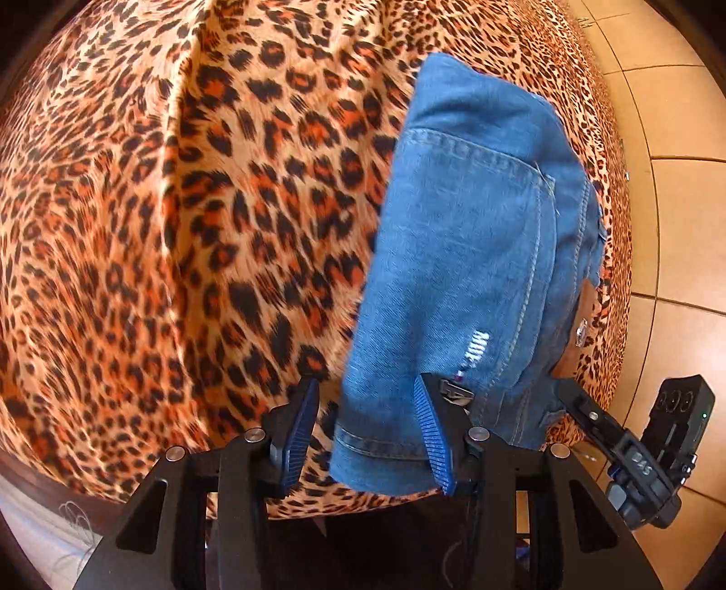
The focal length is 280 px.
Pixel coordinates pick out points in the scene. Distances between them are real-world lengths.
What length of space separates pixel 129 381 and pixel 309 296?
102mm

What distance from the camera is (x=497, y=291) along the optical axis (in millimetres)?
120

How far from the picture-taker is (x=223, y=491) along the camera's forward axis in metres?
0.050

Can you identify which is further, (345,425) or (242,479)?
(345,425)

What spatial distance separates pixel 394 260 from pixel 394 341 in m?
0.034

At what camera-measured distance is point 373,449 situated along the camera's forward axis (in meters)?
0.121

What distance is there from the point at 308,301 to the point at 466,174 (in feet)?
0.304

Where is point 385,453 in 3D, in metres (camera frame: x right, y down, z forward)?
(0.010, 0.070, 0.122)

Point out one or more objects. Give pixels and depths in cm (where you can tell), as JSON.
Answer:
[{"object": "leopard-print cover", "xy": [182, 227]}, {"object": "blue denim pants", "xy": [468, 254], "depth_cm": 11.6}, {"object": "tan tiled floor", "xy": [672, 136]}]

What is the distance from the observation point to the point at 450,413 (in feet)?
0.289

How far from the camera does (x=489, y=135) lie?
111 mm

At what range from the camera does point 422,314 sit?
0.387 ft

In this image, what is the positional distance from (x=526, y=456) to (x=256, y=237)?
0.130 meters

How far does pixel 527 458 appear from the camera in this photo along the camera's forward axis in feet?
0.210

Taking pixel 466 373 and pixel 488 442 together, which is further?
pixel 466 373

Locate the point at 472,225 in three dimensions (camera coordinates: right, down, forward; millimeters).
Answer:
(49, -37, 114)

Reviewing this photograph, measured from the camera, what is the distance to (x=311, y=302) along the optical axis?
12.5 cm
